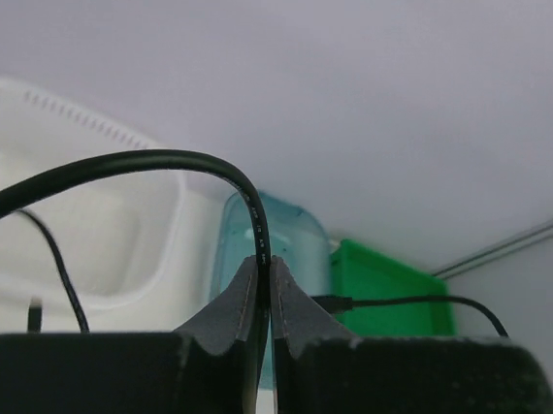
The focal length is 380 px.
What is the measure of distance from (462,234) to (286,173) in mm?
492

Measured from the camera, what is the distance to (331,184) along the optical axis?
0.769 m

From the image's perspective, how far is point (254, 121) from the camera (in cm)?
62.7

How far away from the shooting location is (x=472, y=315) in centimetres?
98.9

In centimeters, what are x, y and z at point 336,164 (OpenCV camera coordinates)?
(10.7, -8.0, 71.5)

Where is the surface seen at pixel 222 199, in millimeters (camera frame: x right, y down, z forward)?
(-124, -16, 816)

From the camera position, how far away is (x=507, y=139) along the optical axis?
65.3cm

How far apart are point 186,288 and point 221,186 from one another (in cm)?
22.0

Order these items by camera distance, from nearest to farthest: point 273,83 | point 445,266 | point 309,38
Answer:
point 309,38
point 273,83
point 445,266

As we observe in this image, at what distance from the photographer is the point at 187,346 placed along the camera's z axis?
0.031 metres

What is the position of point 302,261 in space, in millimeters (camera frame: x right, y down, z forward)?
(53, 126, 861)

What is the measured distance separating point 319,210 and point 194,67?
43.2 centimetres

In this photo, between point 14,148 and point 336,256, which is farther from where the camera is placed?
point 336,256

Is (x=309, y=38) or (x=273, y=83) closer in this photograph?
(x=309, y=38)

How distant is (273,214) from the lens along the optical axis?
831 mm

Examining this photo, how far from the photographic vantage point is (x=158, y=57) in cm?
52.7

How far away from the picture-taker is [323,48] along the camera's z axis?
0.516 meters

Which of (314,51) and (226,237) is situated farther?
(226,237)

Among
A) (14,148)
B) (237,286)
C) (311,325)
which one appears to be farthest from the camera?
(14,148)

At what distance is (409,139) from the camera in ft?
2.159

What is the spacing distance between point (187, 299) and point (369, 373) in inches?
27.46

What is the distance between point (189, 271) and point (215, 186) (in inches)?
7.28

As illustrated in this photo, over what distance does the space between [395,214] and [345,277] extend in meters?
0.204
